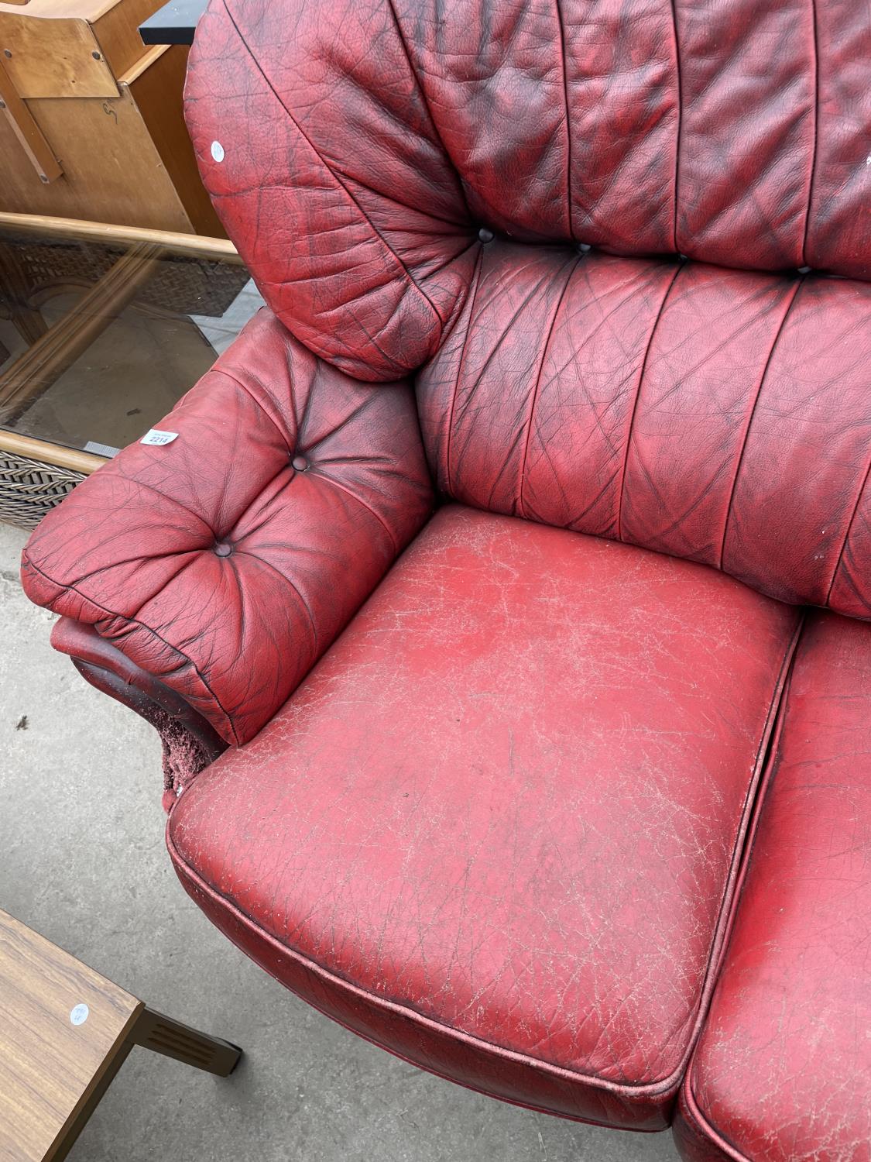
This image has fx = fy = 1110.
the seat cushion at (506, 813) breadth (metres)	0.5
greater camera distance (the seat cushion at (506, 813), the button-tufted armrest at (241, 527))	button-tufted armrest
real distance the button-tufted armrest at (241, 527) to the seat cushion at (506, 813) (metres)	0.5
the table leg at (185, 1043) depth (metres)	1.3
